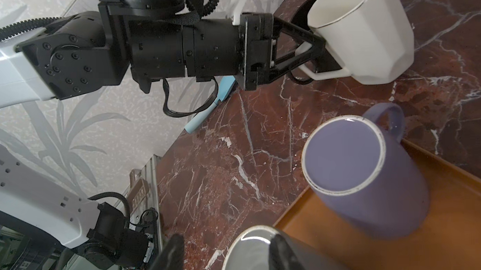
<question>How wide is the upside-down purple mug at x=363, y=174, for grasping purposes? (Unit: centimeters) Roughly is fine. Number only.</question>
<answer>8</answer>
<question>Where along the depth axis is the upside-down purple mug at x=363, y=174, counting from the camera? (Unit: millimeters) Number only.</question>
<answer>184</answer>
